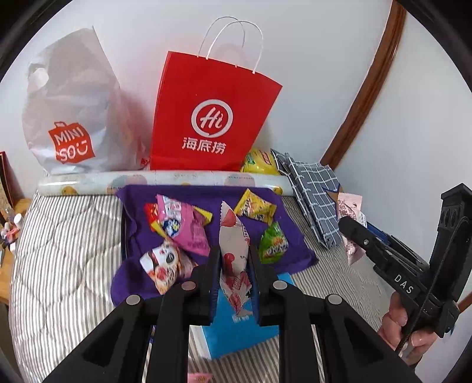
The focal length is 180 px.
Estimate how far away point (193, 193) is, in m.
0.358
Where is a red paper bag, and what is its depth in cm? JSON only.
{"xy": [214, 107], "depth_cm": 31.3}
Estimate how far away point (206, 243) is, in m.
0.273
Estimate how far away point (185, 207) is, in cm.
26.4
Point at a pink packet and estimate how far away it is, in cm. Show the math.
Location: (180, 222)
Edges: (170, 238), (195, 210)
Size in the image = √((195 - 170)² + (238 - 210)²) = 38 px
True size ≈ 5.4 cm
Distance from the camera = focal length × true size / size in the image = 180 × 5.4 / 38 = 25.6 cm
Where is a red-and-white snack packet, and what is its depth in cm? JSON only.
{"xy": [235, 283], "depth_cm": 11.3}
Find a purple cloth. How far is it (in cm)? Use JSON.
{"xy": [130, 280], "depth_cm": 18.9}
